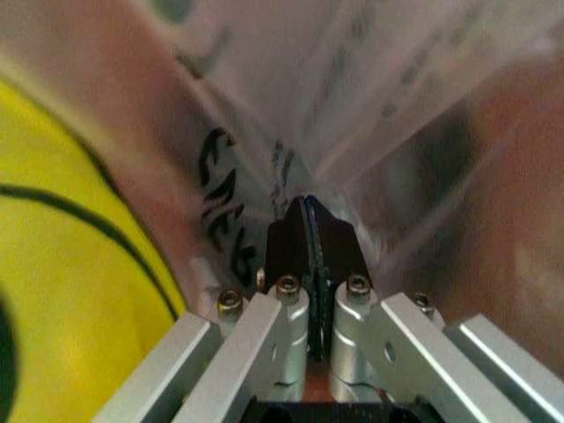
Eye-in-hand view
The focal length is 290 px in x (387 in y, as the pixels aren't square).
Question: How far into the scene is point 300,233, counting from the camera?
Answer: It's about 11.1 centimeters away.

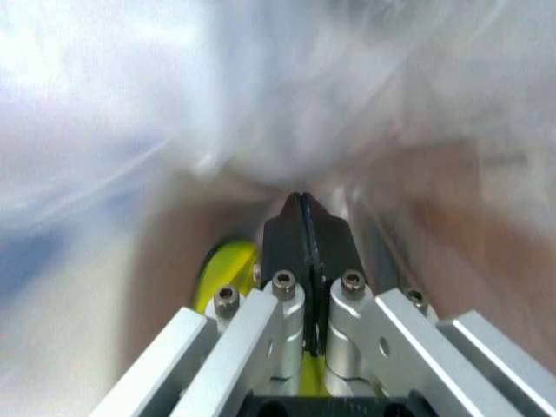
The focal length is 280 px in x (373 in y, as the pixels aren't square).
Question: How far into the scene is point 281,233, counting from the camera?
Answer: It's about 11.2 centimeters away.

